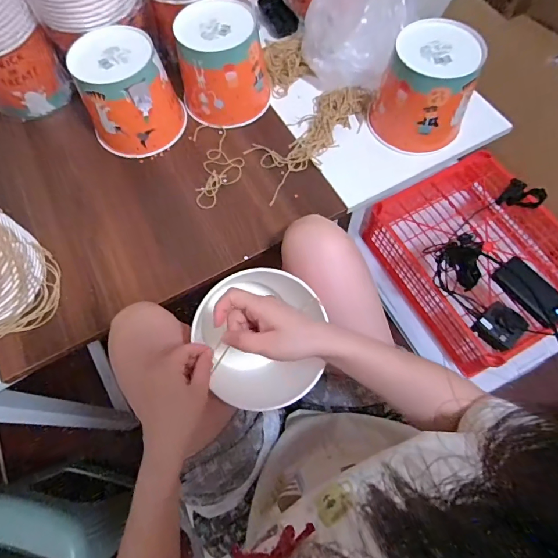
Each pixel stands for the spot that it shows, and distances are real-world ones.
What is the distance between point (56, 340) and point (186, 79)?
18.40 inches

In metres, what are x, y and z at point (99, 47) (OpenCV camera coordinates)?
(-0.280, -0.361, 0.592)

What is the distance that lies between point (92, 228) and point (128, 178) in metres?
0.109

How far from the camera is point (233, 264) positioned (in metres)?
0.581

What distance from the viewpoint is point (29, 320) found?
55.0 centimetres

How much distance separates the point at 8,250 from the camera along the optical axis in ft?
1.665

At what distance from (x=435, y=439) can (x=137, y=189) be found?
566 mm

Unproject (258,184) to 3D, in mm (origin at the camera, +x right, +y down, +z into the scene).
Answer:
(-34, -160, 642)

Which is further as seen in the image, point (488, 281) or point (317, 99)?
point (488, 281)

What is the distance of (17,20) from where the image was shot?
58.8 centimetres

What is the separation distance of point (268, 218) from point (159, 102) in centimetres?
26.3

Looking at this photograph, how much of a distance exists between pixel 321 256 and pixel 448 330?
579 mm

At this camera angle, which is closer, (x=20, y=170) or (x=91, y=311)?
(x=91, y=311)

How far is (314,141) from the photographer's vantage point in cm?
65.1

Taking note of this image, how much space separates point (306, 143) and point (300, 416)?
45.0 cm

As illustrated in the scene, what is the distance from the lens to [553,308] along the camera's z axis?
833 millimetres

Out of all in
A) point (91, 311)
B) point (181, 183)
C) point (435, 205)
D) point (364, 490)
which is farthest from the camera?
point (435, 205)

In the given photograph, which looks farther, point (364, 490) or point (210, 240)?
point (210, 240)

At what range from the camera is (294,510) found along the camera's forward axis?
357mm

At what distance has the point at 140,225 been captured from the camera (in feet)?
1.997

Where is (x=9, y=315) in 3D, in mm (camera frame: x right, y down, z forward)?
(-387, 53, 543)

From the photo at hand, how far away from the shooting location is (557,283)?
97.3 cm

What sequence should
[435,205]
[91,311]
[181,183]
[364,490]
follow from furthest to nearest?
[435,205], [181,183], [91,311], [364,490]
